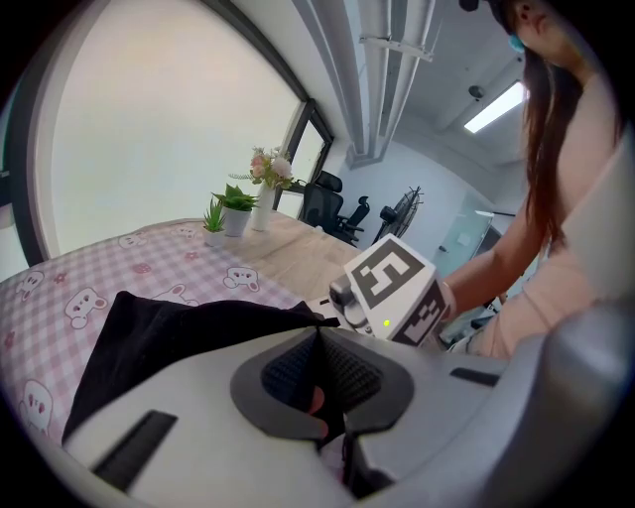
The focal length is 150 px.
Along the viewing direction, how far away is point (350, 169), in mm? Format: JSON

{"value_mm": 2836}

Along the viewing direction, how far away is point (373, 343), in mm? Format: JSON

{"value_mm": 77}

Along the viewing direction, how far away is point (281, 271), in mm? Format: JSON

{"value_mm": 410}

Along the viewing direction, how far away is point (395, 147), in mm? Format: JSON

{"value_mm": 2493}

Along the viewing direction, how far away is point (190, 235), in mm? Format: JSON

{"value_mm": 372}

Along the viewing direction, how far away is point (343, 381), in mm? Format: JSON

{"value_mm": 77}

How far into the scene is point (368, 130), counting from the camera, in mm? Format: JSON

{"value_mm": 1690}

